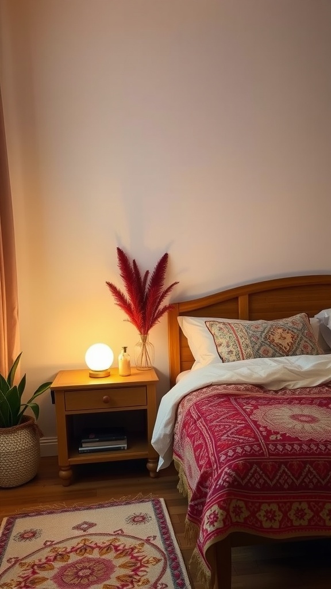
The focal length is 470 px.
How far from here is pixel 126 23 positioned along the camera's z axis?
9.77 ft

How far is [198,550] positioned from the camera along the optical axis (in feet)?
5.22

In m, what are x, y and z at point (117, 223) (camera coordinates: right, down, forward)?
(-0.31, -0.45, 3.03)

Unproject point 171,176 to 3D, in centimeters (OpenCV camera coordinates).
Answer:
(4, -76, 307)

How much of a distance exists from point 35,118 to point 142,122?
66cm

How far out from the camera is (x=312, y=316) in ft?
10.4

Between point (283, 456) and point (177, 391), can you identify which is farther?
point (177, 391)

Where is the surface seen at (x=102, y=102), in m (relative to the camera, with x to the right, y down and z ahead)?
(-0.40, -1.21, 2.98)

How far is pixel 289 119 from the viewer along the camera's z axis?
318 centimetres

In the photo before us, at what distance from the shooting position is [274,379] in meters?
2.26

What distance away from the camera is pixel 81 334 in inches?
119

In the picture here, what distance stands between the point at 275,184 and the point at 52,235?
1.51 m

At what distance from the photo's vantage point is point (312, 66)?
10.4ft

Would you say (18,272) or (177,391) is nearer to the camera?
(177,391)

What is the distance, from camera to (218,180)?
3.12 meters

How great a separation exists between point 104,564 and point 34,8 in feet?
9.91

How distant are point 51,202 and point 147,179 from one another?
24.7 inches

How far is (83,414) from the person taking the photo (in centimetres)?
301

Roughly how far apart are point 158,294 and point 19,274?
869 mm

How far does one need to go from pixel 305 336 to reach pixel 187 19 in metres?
2.13

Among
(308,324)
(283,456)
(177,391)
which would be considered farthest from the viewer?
(308,324)

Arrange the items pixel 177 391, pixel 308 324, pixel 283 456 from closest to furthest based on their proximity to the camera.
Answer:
pixel 283 456 < pixel 177 391 < pixel 308 324

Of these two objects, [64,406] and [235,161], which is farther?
[235,161]
